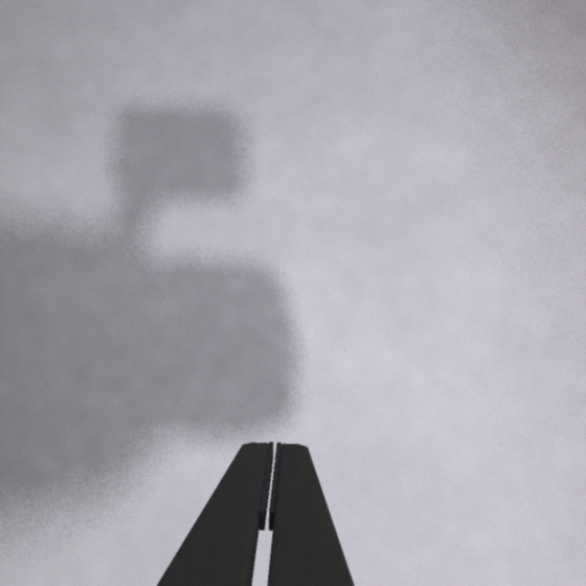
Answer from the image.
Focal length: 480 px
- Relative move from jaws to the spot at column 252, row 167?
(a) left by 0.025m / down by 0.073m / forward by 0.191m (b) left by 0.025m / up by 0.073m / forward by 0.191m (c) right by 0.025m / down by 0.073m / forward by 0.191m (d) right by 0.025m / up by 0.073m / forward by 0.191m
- b
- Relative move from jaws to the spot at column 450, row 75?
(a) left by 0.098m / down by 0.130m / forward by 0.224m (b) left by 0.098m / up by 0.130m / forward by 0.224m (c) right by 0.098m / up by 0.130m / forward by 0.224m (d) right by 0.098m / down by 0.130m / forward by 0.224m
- c
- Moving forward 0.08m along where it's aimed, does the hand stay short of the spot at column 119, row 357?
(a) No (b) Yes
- b
